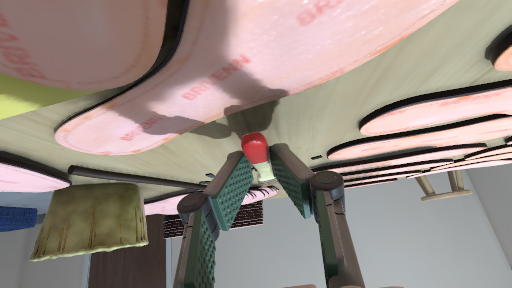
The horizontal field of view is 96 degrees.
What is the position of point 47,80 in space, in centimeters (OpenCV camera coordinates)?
(-7.5, -2.3, 8.3)

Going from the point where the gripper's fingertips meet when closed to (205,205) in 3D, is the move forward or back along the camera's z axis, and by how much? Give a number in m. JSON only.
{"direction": "back", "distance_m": 0.041}

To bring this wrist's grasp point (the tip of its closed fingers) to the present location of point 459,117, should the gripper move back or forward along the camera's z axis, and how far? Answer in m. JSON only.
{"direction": "forward", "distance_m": 0.040}

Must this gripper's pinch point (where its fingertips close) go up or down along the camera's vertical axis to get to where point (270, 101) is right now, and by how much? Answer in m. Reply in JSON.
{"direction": "up", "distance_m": 0.043}

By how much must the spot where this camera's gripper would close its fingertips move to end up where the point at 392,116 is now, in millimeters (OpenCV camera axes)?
(99, -38, 16)

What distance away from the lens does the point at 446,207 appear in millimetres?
1984

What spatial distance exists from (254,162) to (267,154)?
0.01 meters

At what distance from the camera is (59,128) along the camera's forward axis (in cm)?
13.0

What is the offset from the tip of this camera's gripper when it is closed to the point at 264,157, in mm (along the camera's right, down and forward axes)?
(2, -8, -5)

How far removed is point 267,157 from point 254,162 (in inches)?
0.40

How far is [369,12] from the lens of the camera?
8.4 centimetres

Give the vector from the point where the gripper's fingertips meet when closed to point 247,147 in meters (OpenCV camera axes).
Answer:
(-0.008, -0.015, -0.029)

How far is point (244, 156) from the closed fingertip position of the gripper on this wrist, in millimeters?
14

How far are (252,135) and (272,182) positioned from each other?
0.446ft

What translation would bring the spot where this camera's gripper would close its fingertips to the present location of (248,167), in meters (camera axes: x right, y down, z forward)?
(-0.008, -0.001, 0.002)

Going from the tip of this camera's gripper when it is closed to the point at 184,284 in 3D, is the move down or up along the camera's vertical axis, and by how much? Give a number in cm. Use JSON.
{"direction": "down", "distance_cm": 3.1}

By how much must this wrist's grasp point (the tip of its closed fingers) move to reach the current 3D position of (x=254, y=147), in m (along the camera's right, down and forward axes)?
(-0.004, -0.015, -0.027)

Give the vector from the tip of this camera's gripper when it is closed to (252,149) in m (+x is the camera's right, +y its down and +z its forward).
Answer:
(-0.005, -0.014, -0.025)

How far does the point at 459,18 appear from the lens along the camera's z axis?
98 mm

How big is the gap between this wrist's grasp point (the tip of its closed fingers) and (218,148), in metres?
0.06
